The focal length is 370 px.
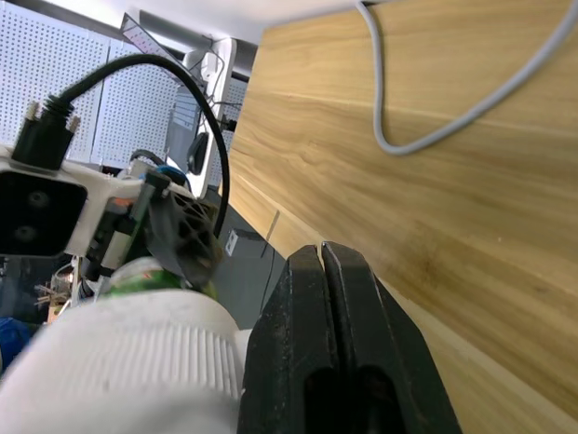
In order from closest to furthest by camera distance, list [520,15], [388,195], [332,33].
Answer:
[520,15], [388,195], [332,33]

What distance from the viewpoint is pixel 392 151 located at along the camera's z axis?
1.011ft

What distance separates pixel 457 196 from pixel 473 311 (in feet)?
0.255

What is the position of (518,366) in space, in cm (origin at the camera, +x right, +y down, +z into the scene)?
(13.2, 8.6, 20.5)

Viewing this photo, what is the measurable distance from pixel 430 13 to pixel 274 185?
277mm

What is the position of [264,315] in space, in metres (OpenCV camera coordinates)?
(-0.005, 0.019, 0.070)

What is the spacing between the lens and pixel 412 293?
10.75 inches

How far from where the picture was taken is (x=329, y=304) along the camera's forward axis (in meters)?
0.070

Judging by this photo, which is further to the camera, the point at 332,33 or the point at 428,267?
the point at 332,33

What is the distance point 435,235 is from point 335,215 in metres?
0.123

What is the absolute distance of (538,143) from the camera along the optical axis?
0.695 ft

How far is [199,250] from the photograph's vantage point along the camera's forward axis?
0.181m

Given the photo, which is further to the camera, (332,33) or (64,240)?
(332,33)

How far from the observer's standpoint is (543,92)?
21.2 centimetres

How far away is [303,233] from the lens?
41.7cm

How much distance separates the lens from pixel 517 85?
0.224 m

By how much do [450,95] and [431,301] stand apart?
15.3 centimetres

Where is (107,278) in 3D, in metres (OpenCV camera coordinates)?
(-0.089, 0.030, 0.177)

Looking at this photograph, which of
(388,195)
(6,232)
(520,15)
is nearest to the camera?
(6,232)

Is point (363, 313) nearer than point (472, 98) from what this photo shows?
Yes

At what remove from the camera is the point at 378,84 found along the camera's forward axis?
1.102 feet

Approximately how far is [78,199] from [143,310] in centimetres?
10.3

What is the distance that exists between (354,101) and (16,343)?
0.390 metres
